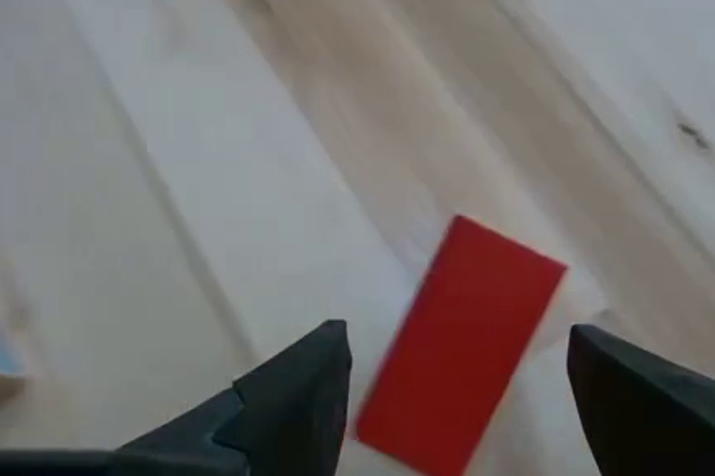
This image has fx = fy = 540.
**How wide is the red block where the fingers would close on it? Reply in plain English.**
The span of the red block from edge to edge is 1.1 inches.

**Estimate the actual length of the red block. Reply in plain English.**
Tip to tip, the red block measures about 2.3 inches.

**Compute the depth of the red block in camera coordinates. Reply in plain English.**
The distance between the camera and the red block comes out to 5.0 inches.

